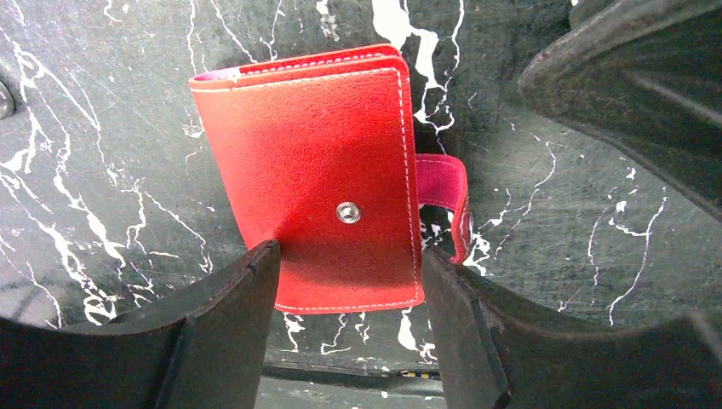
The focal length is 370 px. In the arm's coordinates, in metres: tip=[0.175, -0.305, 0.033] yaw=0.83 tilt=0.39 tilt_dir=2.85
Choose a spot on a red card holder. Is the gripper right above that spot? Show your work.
Red card holder: pixel (316, 153)
Where the gripper would land: (348, 251)
Gap right in the picture ≈ -0.009 m
Gap up in the picture ≈ 0.045 m
Picture right, in the arm's axes = (cos(yaw), sin(yaw)) = (cos(0.83), sin(0.83)) = (0.675, 0.738)
Picture up, in the arm's axes = (-sin(yaw), cos(yaw)) = (-0.738, 0.675)
Move = gap right × picture right + gap up × picture up = -0.009 × (0.675, 0.738) + 0.045 × (-0.738, 0.675) = (-0.039, 0.024) m
New position = tip + move = (0.175, -0.305) + (-0.039, 0.024) = (0.136, -0.281) m
Distance to move = √((-0.039)² + 0.024²) = 0.046 m
Lined up (within 0.02 m)? 0.046 ≥ 0.02, so no
